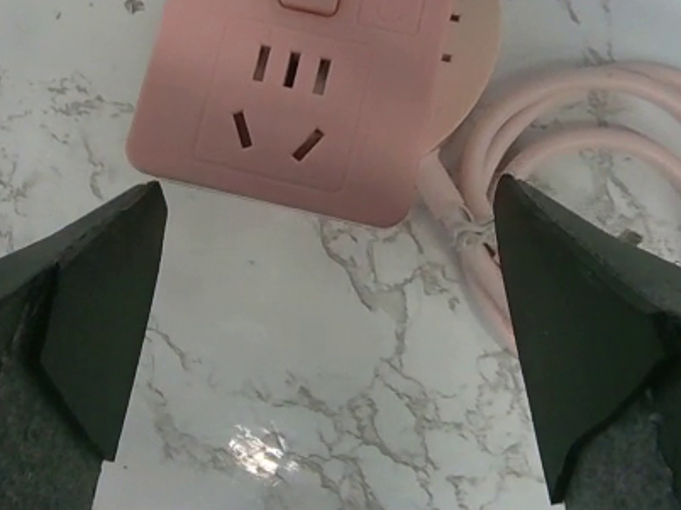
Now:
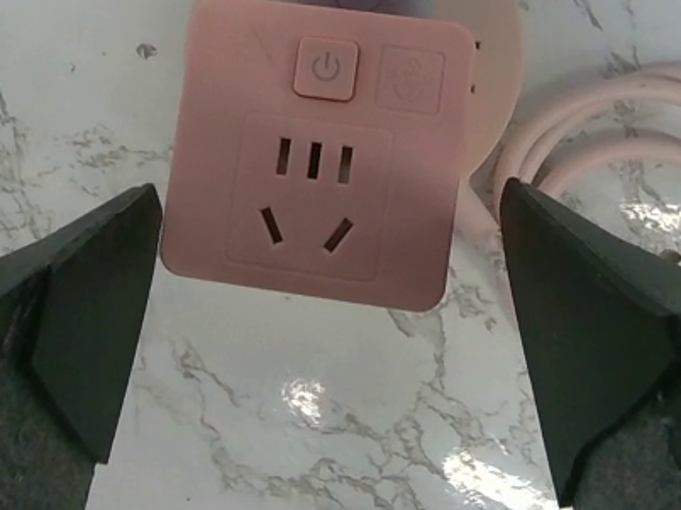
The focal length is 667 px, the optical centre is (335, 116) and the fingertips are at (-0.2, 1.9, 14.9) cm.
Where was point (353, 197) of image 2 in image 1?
[326, 108]
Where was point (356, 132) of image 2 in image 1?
[336, 45]
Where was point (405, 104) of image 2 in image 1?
[386, 23]
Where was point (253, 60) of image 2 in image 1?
out of view
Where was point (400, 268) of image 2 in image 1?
[366, 182]
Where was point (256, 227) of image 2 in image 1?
[227, 130]
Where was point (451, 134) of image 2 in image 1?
[427, 55]
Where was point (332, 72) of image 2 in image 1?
out of view
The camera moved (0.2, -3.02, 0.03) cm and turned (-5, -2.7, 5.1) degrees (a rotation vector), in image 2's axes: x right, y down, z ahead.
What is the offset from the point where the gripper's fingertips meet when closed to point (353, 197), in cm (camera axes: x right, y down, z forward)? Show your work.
In image 1: (326, 108)
Lens distortion: small
Without the rotation = (326, 108) rotated by (5, 2.7, -5.1) degrees = (354, 49)
Disparity in y = 49 − 197 = -148 px
Pixels from centre = 49 − 116 = -67 px
Depth = (focal length × move down − pixels from centre × move ahead) / disparity = (667 × (-3.02) − (-67) × 0.03) / (-148) = (-2014.34 − (-2.01)) / (-148) = -2012.33 / (-148) = 13.6 cm
Right of the camera = (x − centre x) × depth / focal length = (353 − 335) × 13.6 / 667 = 0.4 cm
Down from the camera = (y − centre y) × depth / focal length = (197 − 116) × 13.6 / 667 = 1.7 cm
Offset = (right, down, depth) − fingertips = (0.4, 1.7, 13.6) − (-0.2, 1.9, 14.9) = (0.6, -0.2, -1.3) cm
Between the fingers? maybe
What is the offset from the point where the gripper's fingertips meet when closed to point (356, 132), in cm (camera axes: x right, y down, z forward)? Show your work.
In image 1: (336, 45)
Lens distortion: small
Without the rotation = (336, 45) rotated by (5, 2.7, -5.1) degrees = (359, -16)
Disparity in y = -16 − 132 = -148 px
Pixels from centre = -16 − 116 = -132 px
Depth = (focal length × move down − pixels from centre × move ahead) / disparity = (667 × (-3.02) − (-132) × 0.03) / (-148) = (-2014.34 − (-3.96)) / (-148) = -2010.38 / (-148) = 13.6 cm
Right of the camera = (x − centre x) × depth / focal length = (356 − 335) × 13.6 / 667 = 0.4 cm
Down from the camera = (y − centre y) × depth / focal length = (132 − 116) × 13.6 / 667 = 0.3 cm
Offset = (right, down, depth) − fingertips = (0.4, 0.3, 13.6) − (-0.2, 1.9, 14.9) = (0.6, -1.6, -1.3) cm
Between the fingers? no
